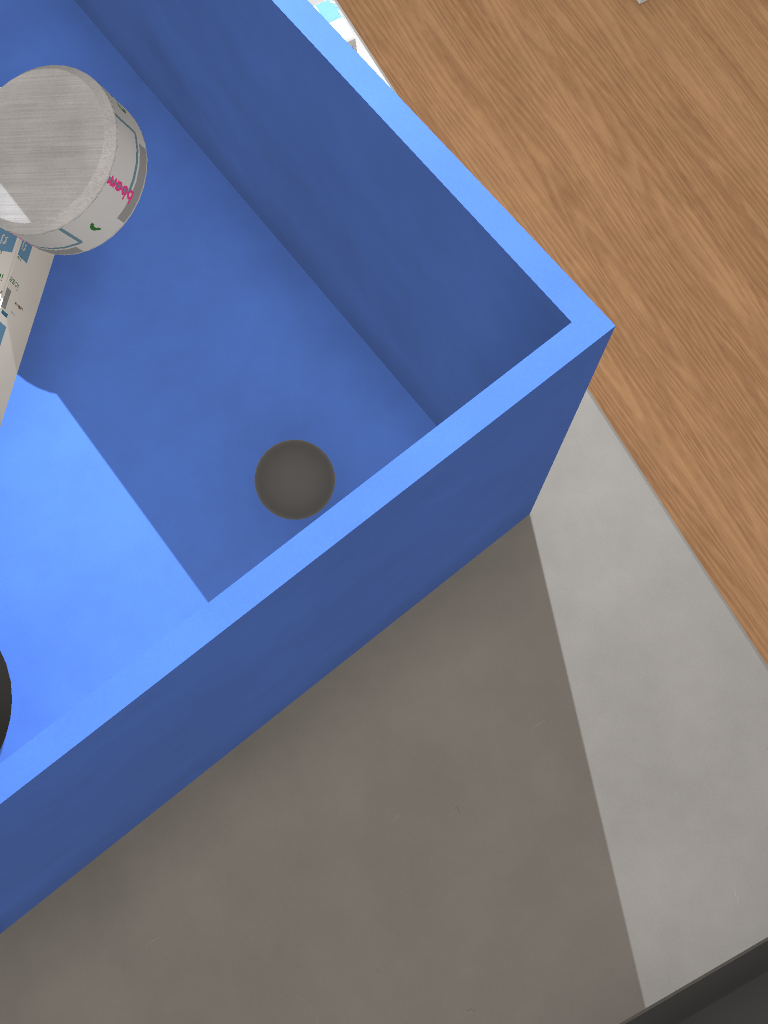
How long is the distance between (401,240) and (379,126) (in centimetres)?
5.3

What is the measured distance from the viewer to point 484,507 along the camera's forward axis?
31.8 cm

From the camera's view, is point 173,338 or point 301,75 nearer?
point 301,75

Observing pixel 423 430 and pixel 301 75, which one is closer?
pixel 301 75

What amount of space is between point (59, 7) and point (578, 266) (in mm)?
1082

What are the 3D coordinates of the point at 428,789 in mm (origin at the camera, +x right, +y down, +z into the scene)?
(21, 133, 405)

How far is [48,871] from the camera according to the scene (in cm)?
34.2

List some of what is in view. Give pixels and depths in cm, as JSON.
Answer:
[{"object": "ball", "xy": [294, 479], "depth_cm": 40.0}]

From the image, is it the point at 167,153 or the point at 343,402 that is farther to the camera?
the point at 167,153

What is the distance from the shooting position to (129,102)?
0.499 metres

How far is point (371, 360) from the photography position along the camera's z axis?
1.485 feet

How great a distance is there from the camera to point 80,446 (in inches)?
17.83

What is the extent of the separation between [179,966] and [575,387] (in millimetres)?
327

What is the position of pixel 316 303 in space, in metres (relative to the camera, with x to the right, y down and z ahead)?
(-0.037, -0.114, 0.462)

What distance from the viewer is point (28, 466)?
0.452 meters

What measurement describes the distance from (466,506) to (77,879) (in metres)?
0.276

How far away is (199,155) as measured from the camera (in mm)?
488

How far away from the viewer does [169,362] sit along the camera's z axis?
0.460m
